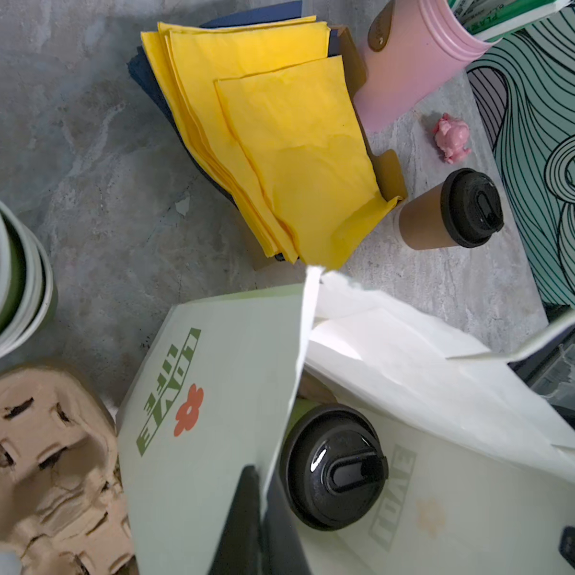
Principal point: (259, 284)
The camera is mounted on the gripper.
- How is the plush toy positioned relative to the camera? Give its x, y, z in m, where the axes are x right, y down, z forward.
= (0.290, -0.224, 0.474)
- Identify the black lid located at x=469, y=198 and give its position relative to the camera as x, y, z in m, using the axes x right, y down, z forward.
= (0.249, -0.105, 0.371)
